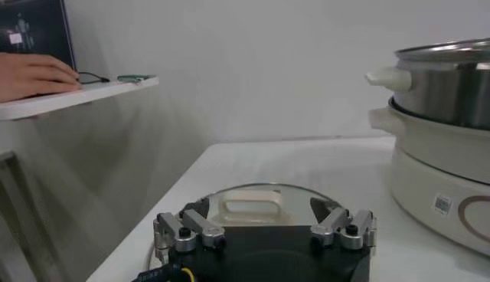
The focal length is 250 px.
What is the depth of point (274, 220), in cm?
33.1
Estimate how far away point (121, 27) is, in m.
0.69
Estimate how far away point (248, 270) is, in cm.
13.6
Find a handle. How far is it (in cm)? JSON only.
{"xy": [392, 77], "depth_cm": 31.4}
